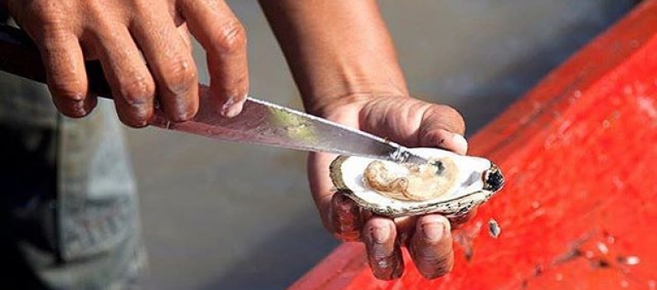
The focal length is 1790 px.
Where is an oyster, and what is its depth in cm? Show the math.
Pixel: (418, 183)
Endpoints: (333, 183), (503, 183)
Apparent size = 503 - 333 = 170 px
True size ≈ 8.7 cm
Depth = focal length × true size / apparent size = 1790 × 8.7 / 170 = 91.6 cm
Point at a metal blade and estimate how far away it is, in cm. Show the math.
Pixel: (285, 130)
Endpoints: (158, 113), (425, 160)
Apparent size = √((425 - 158)² + (160 - 113)²) = 271 px
True size ≈ 13.2 cm
Depth = focal length × true size / apparent size = 1790 × 13.2 / 271 = 87.2 cm
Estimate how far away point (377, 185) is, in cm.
91.9
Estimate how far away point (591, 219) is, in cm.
120.8
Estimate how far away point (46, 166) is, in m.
1.134
